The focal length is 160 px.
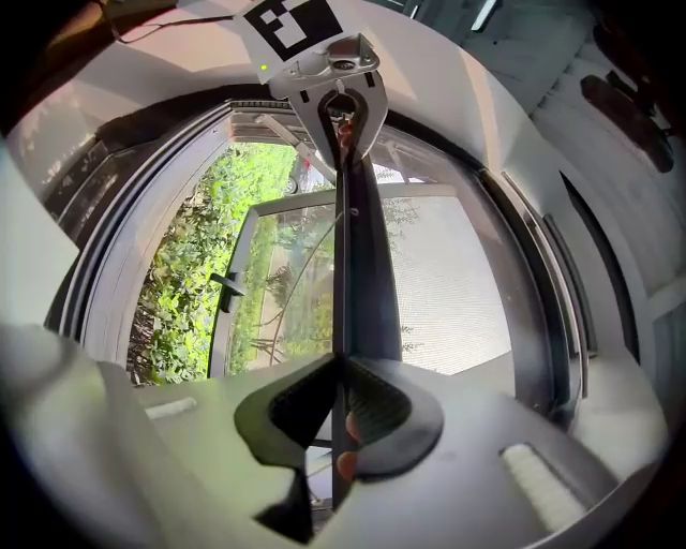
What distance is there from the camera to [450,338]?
32.0 centimetres

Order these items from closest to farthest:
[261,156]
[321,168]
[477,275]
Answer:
[477,275] < [321,168] < [261,156]

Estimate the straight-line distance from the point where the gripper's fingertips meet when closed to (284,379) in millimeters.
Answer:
43

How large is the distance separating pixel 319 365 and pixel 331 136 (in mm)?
218

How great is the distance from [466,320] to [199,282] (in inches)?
31.25

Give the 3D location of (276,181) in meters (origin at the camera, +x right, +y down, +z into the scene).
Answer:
(-0.521, -0.743, 1.144)

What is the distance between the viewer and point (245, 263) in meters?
0.489

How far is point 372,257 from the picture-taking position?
128mm

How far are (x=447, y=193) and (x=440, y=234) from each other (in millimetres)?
187

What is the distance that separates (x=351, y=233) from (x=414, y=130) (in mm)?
426

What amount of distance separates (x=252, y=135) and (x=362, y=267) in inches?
20.39

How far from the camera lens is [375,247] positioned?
0.131m

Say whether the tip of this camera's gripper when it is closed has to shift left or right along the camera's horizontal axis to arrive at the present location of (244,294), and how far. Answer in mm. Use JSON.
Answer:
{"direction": "left", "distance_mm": 262}

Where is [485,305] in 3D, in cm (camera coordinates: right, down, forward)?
(36.4, 7.7, 33.0)

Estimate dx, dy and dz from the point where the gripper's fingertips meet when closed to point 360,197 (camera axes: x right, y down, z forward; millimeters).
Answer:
(26, -130, 46)

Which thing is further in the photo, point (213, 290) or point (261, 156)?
point (261, 156)

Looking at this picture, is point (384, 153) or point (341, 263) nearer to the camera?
point (341, 263)

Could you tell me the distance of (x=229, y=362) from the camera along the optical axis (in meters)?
0.366

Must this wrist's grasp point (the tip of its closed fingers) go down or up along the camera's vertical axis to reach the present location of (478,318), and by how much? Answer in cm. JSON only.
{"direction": "down", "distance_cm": 5.5}

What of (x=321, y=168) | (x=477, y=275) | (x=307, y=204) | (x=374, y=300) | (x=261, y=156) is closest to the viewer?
(x=374, y=300)

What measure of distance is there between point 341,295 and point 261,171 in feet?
3.161

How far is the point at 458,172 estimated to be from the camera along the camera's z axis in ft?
1.316

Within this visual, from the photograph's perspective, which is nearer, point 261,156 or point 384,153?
point 384,153

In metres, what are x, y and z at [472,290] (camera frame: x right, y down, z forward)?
(0.336, 0.039, 0.351)

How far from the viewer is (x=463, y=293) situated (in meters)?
0.352

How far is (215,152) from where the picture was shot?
0.296 meters

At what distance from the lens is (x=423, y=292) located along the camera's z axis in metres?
0.371
